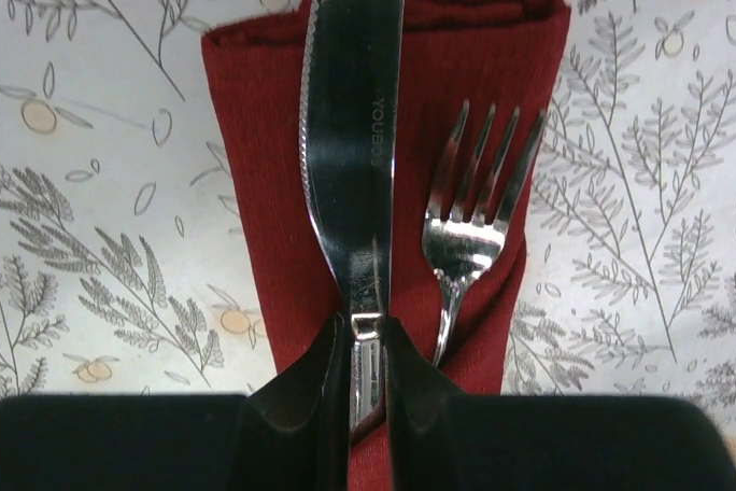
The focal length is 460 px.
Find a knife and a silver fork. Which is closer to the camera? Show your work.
Knife: pixel (350, 67), depth ≈ 9.9 cm
Silver fork: pixel (461, 242), depth ≈ 14.2 cm
Depths: 9.9 < 14.2
Answer: knife
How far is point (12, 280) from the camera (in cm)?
15.7
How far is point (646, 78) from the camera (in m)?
0.14
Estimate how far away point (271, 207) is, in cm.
12.6
